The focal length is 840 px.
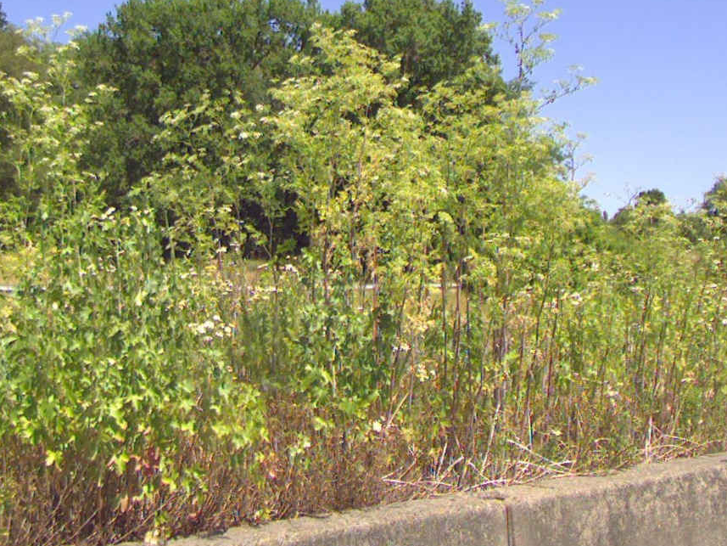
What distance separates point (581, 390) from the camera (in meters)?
3.61

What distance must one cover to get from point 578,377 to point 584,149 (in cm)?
122

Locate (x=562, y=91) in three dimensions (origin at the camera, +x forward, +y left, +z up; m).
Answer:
(3.57, -0.78, 0.70)

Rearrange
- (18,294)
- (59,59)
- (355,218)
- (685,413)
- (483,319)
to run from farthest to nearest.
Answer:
(685,413)
(483,319)
(59,59)
(355,218)
(18,294)

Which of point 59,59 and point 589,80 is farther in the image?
point 589,80

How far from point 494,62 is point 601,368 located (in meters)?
1.35

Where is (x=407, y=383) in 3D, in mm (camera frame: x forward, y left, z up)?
(3731, -177, -463)

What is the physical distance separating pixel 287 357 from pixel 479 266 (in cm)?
77

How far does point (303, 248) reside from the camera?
2.96 meters

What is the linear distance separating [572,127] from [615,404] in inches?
52.6

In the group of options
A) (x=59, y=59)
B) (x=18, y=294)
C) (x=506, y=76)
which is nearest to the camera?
(x=18, y=294)

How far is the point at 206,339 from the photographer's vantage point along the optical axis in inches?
129

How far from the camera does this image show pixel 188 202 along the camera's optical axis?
13.0ft

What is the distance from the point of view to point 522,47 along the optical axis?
142 inches

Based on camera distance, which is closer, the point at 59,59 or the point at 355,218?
the point at 355,218

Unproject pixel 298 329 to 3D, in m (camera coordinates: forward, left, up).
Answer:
(2.76, 0.22, -0.18)

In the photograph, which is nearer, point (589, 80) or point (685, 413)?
point (589, 80)

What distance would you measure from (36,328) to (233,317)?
1.09m

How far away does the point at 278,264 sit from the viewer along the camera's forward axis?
2.89 meters

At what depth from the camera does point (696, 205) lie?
3.86m

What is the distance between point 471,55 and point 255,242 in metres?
1.26

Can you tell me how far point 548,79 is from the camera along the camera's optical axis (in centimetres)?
350

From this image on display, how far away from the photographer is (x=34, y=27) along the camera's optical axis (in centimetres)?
276
